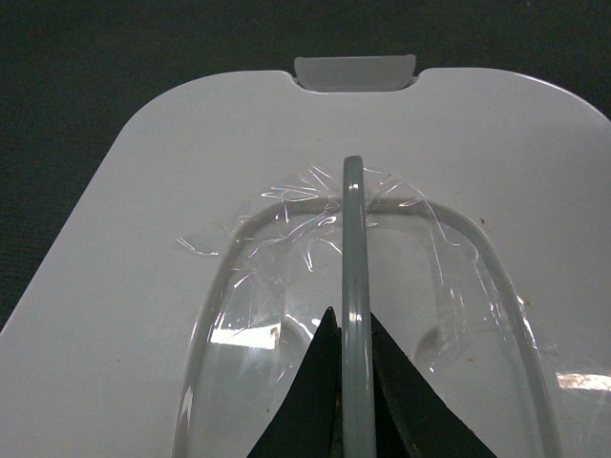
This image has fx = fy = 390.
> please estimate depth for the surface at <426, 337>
~119 mm
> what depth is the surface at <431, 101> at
~191 mm
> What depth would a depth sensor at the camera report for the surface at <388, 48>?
~232 mm
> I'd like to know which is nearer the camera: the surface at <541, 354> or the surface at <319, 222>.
The surface at <541, 354>
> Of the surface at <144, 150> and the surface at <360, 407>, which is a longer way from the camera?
The surface at <144, 150>
